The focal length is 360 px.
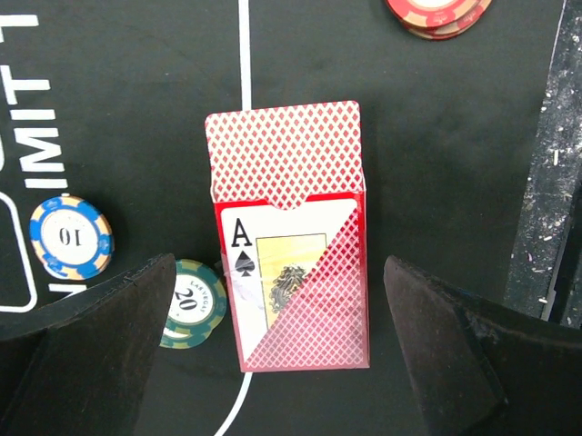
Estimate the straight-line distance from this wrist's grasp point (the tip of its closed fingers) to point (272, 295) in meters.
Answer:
0.02

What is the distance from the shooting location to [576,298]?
0.18 metres

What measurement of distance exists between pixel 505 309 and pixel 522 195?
3.87 inches

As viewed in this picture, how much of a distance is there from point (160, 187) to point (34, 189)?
6.8 centimetres

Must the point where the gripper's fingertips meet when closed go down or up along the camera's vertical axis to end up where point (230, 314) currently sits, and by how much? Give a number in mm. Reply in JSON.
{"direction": "down", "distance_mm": 33}

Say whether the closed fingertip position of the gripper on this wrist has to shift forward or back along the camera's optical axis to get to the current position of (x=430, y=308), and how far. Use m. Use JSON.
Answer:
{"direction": "back", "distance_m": 0.043}

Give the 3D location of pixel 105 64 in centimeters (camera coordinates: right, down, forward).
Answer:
(-8.2, -7.2, 16.1)

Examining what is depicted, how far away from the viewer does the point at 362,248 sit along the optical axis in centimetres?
15.5

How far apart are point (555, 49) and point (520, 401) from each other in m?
0.16

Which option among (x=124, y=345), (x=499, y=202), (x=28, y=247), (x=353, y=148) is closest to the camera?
(x=124, y=345)

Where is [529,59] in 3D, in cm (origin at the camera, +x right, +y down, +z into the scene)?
(10.4, -6.8, 14.9)

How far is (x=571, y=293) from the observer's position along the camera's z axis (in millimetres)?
185

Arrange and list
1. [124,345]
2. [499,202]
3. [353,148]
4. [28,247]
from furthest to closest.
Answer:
1. [28,247]
2. [499,202]
3. [353,148]
4. [124,345]

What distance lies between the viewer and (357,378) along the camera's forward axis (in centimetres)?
20.2

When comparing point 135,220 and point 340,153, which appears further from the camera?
point 135,220

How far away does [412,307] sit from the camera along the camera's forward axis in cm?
12.1

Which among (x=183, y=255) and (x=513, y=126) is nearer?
(x=513, y=126)

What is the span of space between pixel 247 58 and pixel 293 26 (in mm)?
24

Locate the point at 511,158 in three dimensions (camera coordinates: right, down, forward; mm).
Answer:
(104, -29, 161)

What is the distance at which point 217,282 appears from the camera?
0.17 m

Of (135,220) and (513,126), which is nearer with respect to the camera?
(513,126)

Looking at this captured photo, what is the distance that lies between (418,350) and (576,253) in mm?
127

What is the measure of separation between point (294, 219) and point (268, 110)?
47mm

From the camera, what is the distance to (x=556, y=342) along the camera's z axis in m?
0.06

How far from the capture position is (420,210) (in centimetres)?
17.2

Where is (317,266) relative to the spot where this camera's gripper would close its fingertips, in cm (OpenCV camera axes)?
(1.7, 0.2, 1.1)

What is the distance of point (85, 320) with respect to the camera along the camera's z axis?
0.08m
